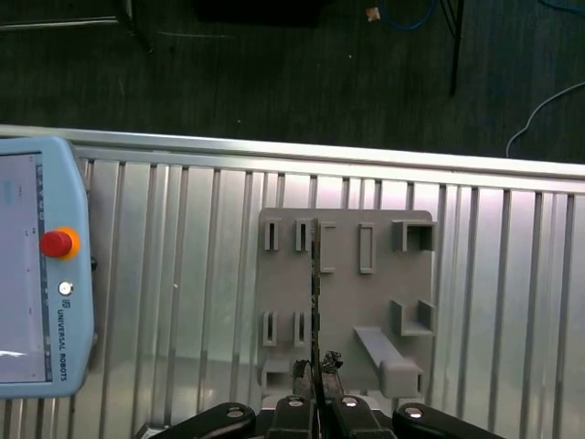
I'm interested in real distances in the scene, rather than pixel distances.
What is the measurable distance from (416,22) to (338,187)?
1.111m

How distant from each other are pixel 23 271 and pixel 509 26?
61.77 inches

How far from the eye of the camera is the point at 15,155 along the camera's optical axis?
0.406 meters

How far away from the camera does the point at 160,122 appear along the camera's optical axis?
125.6 centimetres

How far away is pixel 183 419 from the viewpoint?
0.442 metres

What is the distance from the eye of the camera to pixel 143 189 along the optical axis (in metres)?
0.443

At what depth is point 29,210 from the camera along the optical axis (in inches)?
15.97

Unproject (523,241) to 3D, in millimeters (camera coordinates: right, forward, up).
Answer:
(285, 440, -21)

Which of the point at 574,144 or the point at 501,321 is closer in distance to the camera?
the point at 501,321

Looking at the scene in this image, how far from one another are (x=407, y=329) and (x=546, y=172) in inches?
10.18

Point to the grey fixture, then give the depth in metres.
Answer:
(343, 301), 0.435 metres

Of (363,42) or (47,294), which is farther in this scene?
(363,42)

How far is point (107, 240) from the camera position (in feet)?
1.447

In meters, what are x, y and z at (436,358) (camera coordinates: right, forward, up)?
(0.177, 0.440, -0.164)

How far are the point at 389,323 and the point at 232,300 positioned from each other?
0.627 ft

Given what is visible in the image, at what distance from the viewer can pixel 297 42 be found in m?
1.252

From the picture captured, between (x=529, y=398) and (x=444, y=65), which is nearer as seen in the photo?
(x=529, y=398)

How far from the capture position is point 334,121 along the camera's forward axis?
4.067 feet

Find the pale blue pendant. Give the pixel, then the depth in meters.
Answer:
(37, 301), 0.404 meters
